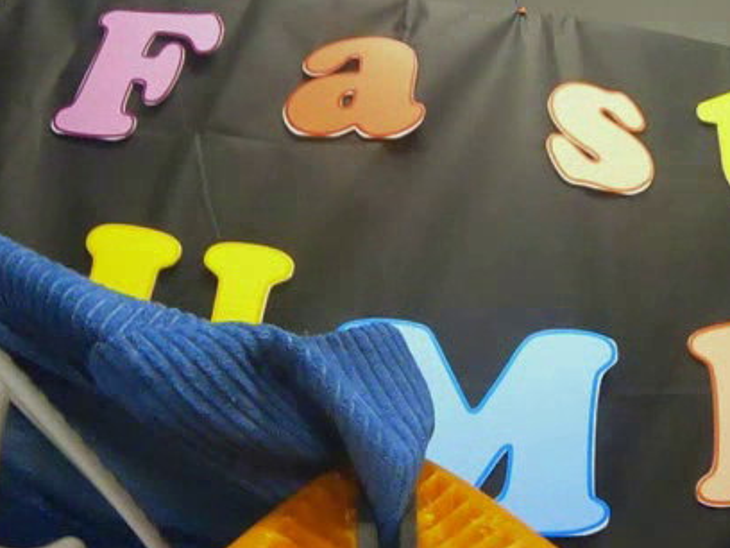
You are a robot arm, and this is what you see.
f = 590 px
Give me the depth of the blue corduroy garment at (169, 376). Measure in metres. Somewhere near 0.130 m.
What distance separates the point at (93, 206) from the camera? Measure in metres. Its depth is about 0.783 m.
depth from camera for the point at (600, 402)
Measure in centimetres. I'd say 64.0 cm.
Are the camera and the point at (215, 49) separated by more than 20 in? Yes
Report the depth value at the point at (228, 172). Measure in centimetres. It's 80.4 cm away.
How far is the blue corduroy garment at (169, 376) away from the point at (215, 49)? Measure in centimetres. approx 92.6 cm
